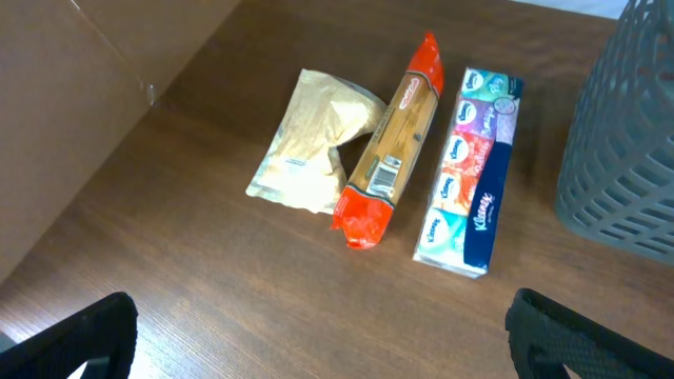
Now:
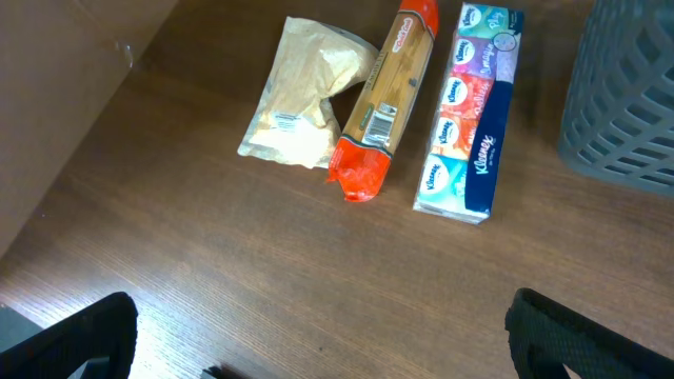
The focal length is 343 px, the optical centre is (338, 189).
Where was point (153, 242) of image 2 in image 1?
[155, 276]
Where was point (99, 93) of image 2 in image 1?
[119, 127]
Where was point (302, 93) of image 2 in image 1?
[312, 140]
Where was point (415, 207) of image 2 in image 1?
[415, 258]
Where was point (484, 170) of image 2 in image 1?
[483, 226]
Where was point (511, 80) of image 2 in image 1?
[510, 142]
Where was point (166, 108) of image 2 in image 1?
[181, 146]
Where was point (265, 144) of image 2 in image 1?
[273, 187]
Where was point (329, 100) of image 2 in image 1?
[336, 148]
